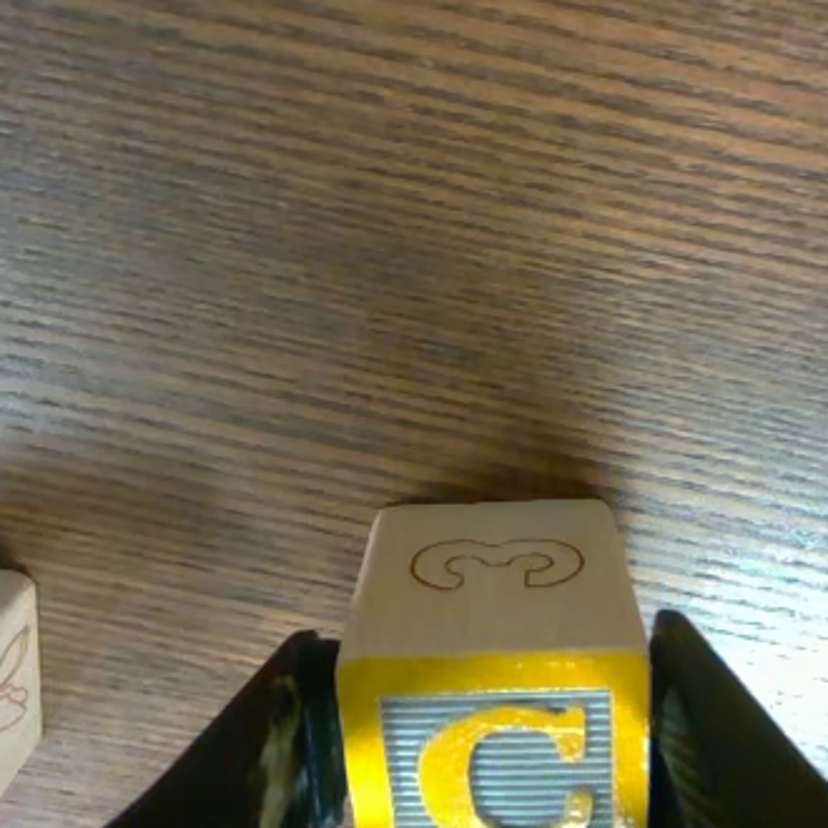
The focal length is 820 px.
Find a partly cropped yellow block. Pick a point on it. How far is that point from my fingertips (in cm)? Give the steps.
Where the fingertips would meet: pixel (458, 673), depth ≈ 9.5 cm
Partly cropped yellow block: pixel (495, 646), depth ≈ 7.8 cm
Ahead = object depth - fingertip depth = 7.8 - 9.5 = -1.7 cm
Right of the fingertips ≈ 0.4 cm
Down from the fingertips ≈ -0.9 cm
Total distance = √(ahead² + right² + down²) = √((-1.7)² + 0.4² + (-0.9)²) = 2.0 cm
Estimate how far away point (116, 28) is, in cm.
8.8
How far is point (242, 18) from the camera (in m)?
0.087
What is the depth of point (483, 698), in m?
0.077
